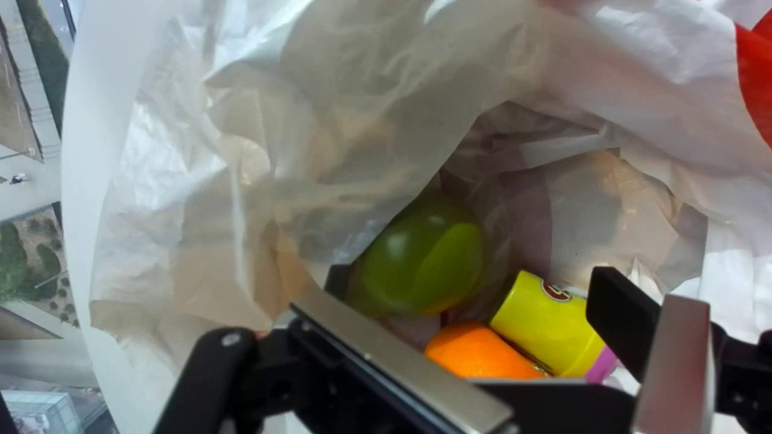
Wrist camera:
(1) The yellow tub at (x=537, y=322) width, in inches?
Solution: 1.6
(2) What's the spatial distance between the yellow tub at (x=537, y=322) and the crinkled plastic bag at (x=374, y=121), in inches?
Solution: 5.4
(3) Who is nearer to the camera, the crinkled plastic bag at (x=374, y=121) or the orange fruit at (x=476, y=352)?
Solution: crinkled plastic bag
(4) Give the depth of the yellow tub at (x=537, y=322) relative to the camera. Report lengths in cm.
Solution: 22.7
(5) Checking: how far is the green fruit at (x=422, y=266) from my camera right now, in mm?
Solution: 201
